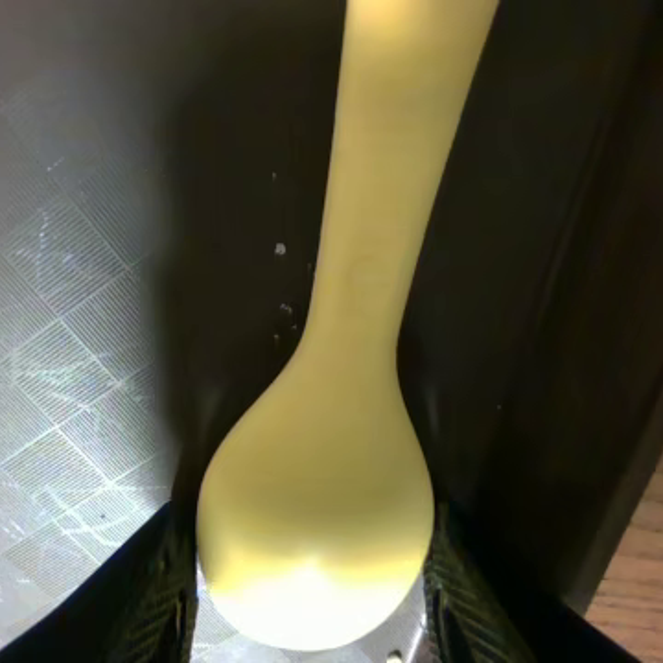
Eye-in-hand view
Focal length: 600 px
Operator: what sideways move puts the gripper in line with the yellow spoon near <315, 494> in centimeters?
Robot: 0.3 cm right.
Operator: For this image, determine the depth of the yellow spoon near <315, 494>. Answer in centimeters.
Robot: 8.3 cm.
Operator: In the gripper frame, how far must I translate up or down so I'm aligned with the yellow spoon near <315, 494> in centimeters?
Robot: 1.6 cm up.
